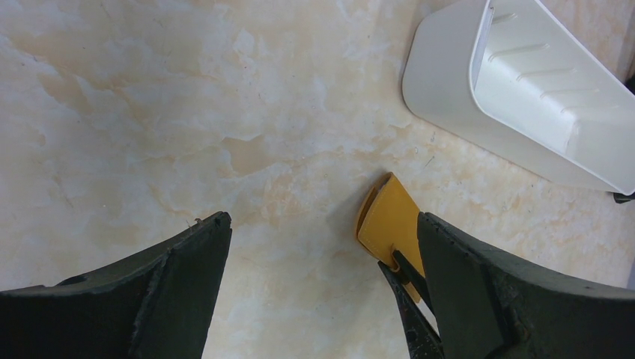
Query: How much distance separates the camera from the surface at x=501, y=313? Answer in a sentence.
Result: The depth is 7.9 centimetres.
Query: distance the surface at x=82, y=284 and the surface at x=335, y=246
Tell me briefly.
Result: Close to 23.1 centimetres.
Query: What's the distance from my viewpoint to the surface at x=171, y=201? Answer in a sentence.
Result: The camera is 22.0 centimetres from the surface at x=171, y=201.
